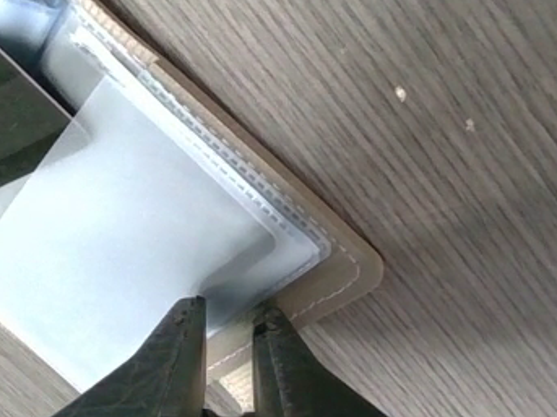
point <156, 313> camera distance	15.6 cm
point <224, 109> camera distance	12.4 cm
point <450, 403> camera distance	15.1 cm
